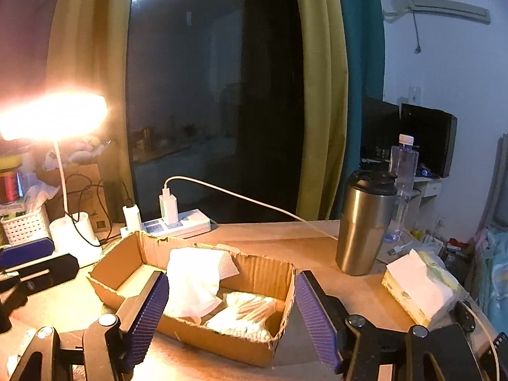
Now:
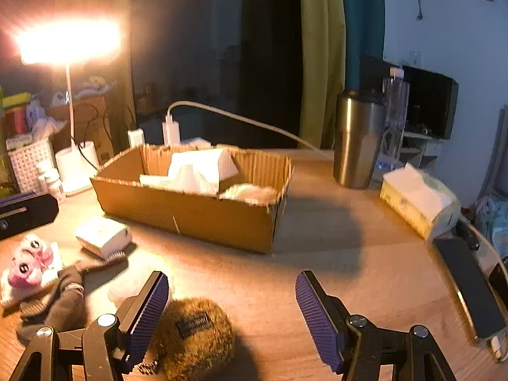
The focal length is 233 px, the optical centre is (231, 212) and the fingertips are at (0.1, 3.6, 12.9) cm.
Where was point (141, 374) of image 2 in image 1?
out of view
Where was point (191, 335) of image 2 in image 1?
out of view
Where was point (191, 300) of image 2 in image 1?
out of view
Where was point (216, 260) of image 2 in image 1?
[218, 373]
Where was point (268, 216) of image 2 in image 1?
[269, 350]
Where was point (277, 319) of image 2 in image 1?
out of view
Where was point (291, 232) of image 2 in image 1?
[292, 340]
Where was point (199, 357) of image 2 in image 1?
out of view
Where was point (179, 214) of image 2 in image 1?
[180, 332]
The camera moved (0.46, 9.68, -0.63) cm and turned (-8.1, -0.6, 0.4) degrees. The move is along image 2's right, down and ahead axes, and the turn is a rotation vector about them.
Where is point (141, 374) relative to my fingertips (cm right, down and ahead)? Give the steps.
Match in image 1: out of view, so can't triangulate
Estimated depth ≈ 13.6 cm
Right of the camera ≈ -6.9 cm
Down from the camera ≈ 12.4 cm
From the fingertips = (right, down, depth) - fingertips = (-6.9, 12.4, 13.6) - (0.1, 3.6, 12.9) = (-7.0, 8.8, 0.7) cm
Would the fingertips close on that exact spot? no
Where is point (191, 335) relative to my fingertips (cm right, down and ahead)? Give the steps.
Match in image 1: out of view, so can't triangulate
Estimated depth ≈ 14.0 cm
Right of the camera ≈ -2.7 cm
Down from the camera ≈ 8.4 cm
From the fingertips = (right, down, depth) - fingertips = (-2.7, 8.4, 14.0) - (0.1, 3.6, 12.9) = (-2.8, 4.8, 1.1) cm
Would the fingertips close on that exact spot? no
